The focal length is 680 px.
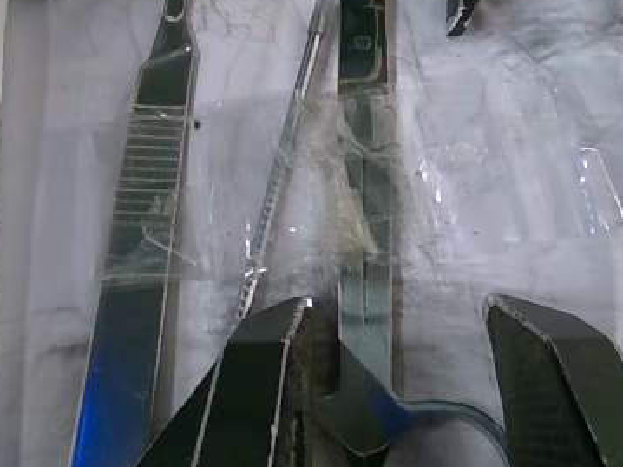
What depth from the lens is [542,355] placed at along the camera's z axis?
7.8 centimetres

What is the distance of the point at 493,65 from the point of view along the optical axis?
12.6cm

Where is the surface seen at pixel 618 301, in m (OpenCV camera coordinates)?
(0.049, 0.011, 0.106)

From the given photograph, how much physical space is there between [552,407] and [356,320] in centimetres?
3.8

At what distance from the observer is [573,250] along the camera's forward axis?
0.110 m

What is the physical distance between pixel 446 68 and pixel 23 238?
0.080 metres

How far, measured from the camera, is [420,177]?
11.7cm

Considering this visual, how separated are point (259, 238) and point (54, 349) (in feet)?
0.120

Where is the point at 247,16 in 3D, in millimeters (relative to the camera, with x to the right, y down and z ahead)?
(-12, -41, 132)

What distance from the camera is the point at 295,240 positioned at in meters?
0.112

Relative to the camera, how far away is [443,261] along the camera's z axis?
111 mm

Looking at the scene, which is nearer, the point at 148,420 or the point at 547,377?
the point at 547,377

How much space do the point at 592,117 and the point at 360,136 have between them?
1.64 inches

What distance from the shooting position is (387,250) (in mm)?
111

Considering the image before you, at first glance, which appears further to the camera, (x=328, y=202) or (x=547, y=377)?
(x=328, y=202)

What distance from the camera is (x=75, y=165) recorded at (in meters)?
0.118

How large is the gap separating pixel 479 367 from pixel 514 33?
2.55 inches

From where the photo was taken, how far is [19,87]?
124 millimetres

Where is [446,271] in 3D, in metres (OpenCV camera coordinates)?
(0.022, 0.006, 0.110)

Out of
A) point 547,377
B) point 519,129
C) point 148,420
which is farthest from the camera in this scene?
point 519,129

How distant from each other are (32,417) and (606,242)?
0.312ft

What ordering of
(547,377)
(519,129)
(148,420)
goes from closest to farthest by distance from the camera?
(547,377) → (148,420) → (519,129)

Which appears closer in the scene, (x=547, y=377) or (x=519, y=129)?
(x=547, y=377)
